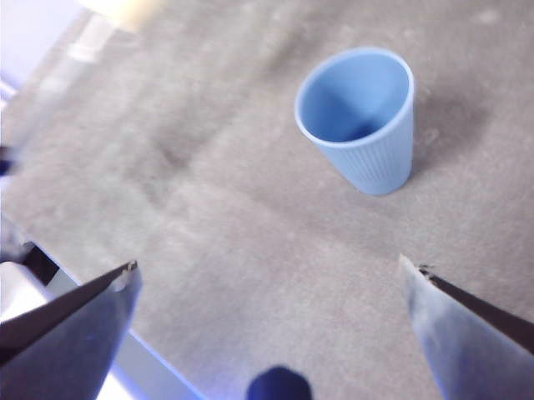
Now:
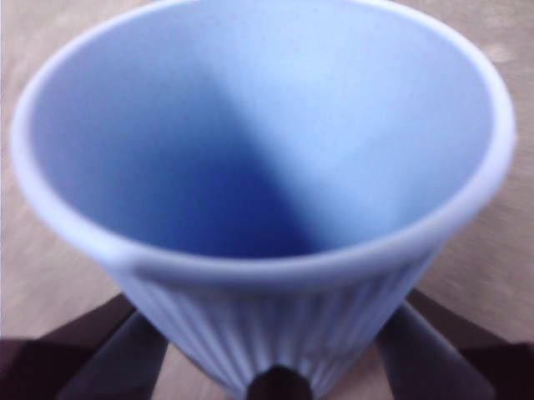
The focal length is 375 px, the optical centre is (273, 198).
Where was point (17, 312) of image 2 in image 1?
[250, 208]
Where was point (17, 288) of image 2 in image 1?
[246, 198]
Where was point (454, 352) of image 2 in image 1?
on the gripper
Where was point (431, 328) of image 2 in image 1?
on the gripper
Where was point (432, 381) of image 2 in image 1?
on the gripper
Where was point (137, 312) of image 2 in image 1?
on the gripper
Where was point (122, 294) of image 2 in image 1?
on the gripper
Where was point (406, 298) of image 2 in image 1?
on the gripper
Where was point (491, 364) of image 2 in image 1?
on the gripper
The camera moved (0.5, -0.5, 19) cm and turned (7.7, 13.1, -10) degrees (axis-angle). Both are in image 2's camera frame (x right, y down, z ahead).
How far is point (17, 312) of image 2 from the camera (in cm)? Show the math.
Same point in image 1: (250, 208)
Lens distortion: small
Without the rotation = (250, 208) rotated by (-7.7, -13.1, 10) degrees = (155, 248)
Shift in x = 155 − 17 = 138 px
Pixels from centre = 155 − 273 = -118 px
Depth = (focal length × move right − pixels from centre × move ahead) / shift = (375 × 0.5 − (-118) × 19) / 138 = (187.5 − (-2242)) / 138 = 2429.5 / 138 = 17.6 cm
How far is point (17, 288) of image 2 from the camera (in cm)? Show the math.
Same point in image 1: (246, 198)
Lens distortion: small
Without the rotation = (246, 198) rotated by (-7.7, -13.1, 10) degrees = (152, 237)
Shift in x = 152 − 17 = 135 px
Pixels from centre = 152 − 273 = -121 px
Depth = (focal length × move right − pixels from centre × move ahead) / shift = (375 × 0.5 − (-121) × 19) / 135 = (187.5 − (-2299)) / 135 = 2486.5 / 135 = 18.4 cm
